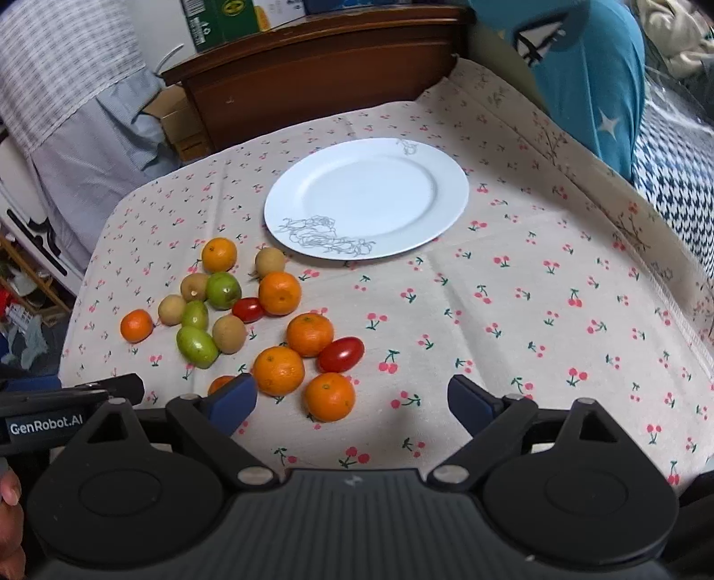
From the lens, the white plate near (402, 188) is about 32.0 centimetres away.
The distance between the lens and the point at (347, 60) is 40.9 centimetres.
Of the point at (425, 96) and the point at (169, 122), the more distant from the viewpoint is the point at (169, 122).
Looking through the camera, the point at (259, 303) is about 25.2 centimetres away.
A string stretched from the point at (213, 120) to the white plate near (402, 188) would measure 38.2 centimetres.
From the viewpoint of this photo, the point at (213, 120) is 47.4 centimetres away.
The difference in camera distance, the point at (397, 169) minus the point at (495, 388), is 15.2 centimetres.
